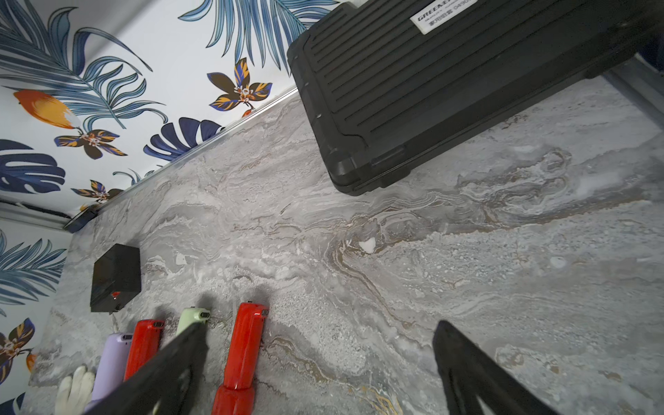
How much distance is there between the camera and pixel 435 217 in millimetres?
272

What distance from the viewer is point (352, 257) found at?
0.299m

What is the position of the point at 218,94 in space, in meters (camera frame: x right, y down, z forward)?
(-0.217, -0.213, 0.487)

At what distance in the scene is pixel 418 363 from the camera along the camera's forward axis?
234mm

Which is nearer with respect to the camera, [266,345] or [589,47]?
[589,47]

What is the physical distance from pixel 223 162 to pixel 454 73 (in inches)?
16.65

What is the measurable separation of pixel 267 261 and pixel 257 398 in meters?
0.158

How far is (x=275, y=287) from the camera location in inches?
13.10

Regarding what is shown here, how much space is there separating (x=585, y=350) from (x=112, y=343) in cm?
61.5

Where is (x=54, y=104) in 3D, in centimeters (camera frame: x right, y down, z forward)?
(-50.8, -17.5, 44.1)

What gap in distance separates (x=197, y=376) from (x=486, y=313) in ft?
0.822

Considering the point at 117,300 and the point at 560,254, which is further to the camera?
the point at 117,300

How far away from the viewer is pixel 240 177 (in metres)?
0.447

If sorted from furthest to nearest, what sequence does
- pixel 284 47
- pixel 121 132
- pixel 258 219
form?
pixel 121 132
pixel 284 47
pixel 258 219

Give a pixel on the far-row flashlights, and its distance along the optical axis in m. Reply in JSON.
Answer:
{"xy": [244, 344], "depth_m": 0.290}

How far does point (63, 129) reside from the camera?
0.487m

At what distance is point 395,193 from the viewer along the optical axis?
0.303m

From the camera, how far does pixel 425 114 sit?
242mm
